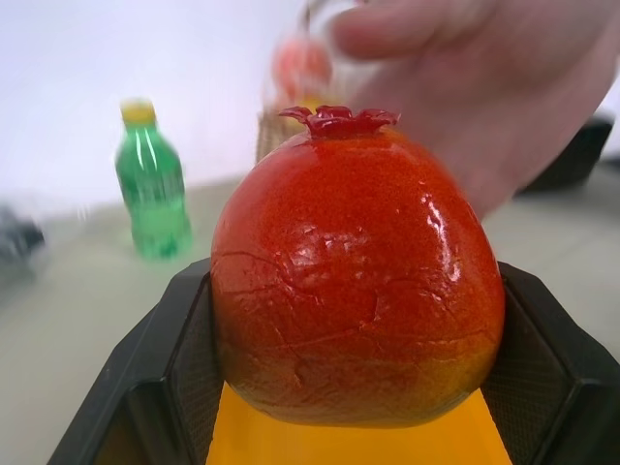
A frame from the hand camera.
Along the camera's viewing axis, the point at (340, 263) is 67 millimetres out.
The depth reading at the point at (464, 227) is 72 millimetres.
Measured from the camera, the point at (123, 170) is 380 millimetres away.
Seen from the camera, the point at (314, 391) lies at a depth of 71 millimetres.
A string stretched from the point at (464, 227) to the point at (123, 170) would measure 382 millimetres.
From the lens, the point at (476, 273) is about 70 millimetres away.
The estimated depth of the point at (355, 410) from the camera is 72 millimetres.
